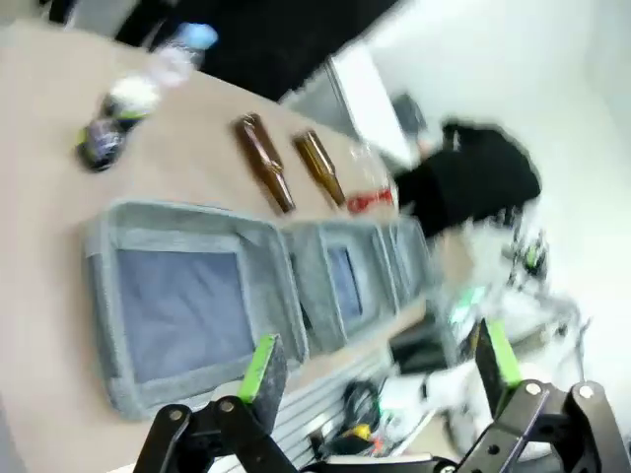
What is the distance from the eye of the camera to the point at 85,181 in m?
0.37

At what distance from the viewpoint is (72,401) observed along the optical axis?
0.28 metres

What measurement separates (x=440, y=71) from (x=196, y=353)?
250.1cm

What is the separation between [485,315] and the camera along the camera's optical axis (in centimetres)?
190.1

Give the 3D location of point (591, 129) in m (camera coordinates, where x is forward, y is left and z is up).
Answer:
(2.462, -2.524, 1.032)

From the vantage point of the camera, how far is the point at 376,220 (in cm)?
106.5

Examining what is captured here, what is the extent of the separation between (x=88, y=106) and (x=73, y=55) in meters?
0.10

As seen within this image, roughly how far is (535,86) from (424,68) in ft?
4.23

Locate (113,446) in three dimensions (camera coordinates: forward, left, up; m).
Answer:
(0.294, 0.216, -0.219)

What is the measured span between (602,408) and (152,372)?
408mm

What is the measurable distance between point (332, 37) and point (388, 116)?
93.5 cm

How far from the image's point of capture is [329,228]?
2.333ft

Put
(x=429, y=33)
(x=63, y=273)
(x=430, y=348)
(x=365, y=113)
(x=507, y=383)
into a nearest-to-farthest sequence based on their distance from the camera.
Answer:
1. (x=507, y=383)
2. (x=63, y=273)
3. (x=365, y=113)
4. (x=429, y=33)
5. (x=430, y=348)

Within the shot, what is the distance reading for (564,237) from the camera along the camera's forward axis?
267.6cm

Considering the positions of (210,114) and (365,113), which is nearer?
(210,114)

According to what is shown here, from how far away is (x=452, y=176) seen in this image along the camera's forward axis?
1.56 meters

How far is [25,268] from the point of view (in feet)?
0.92

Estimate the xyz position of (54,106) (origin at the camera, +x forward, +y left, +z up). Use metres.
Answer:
(0.348, 0.336, 0.174)

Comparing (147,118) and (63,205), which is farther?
(147,118)

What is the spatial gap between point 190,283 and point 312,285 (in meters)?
0.20

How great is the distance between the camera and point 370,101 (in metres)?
1.47

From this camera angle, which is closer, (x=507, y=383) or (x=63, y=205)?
(x=507, y=383)

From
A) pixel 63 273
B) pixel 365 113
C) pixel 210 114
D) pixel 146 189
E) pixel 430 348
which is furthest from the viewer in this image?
pixel 430 348
